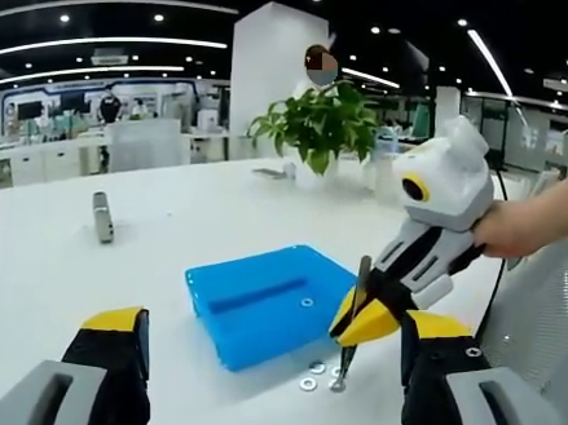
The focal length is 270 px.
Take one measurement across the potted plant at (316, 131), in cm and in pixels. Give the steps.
True size ≈ 32.4 cm
Opposite edges: (274, 148), (372, 111)
Size in pixels = √((372 − 274)² + (148 − 111)²) = 105 px
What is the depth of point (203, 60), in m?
4.731
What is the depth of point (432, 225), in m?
0.209
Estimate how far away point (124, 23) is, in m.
3.293
